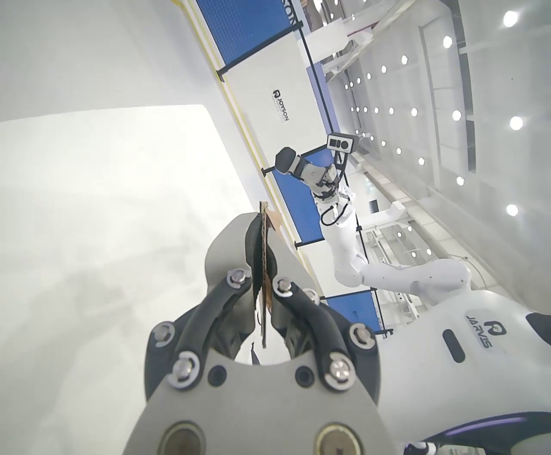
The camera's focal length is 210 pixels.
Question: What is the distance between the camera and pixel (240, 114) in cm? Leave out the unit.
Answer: 292

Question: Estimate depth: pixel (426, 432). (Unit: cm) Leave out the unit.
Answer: 36

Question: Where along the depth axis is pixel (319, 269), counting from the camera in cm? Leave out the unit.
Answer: 415

